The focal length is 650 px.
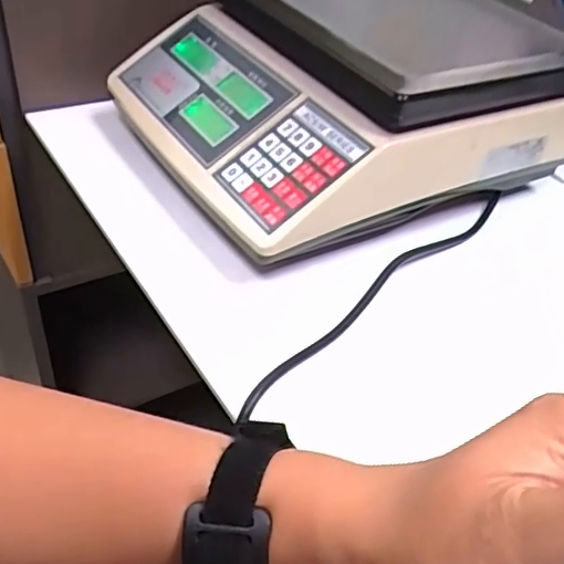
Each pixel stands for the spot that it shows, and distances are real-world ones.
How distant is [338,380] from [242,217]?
17.9cm

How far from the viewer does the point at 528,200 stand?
0.571m

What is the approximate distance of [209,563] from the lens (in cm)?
25.1

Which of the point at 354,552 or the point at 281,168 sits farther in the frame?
the point at 281,168

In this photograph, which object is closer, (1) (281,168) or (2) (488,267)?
(1) (281,168)

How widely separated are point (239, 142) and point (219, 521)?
0.951 feet

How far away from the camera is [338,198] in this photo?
1.363 feet

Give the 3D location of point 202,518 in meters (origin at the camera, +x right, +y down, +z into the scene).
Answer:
(-0.031, 0.093, 0.252)

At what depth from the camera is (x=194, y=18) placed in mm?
572

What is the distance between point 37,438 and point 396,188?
0.900 feet

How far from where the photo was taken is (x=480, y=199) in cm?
54.8

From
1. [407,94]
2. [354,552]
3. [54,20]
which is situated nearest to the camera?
[354,552]

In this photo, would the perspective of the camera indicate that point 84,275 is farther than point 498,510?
Yes

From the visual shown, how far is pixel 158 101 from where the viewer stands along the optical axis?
51.7cm

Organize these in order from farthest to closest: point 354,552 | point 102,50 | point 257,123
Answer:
point 102,50 → point 257,123 → point 354,552

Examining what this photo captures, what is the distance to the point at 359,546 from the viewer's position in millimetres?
226

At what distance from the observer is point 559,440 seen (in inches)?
8.28

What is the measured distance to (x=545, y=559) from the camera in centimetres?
18.2

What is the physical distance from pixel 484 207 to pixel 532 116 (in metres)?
0.088

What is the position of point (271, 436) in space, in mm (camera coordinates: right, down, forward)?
(-4, 66, 275)

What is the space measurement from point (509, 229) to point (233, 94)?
0.832 feet

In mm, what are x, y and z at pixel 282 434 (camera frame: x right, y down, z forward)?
(0, 65, 276)

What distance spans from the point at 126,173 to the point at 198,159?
136mm
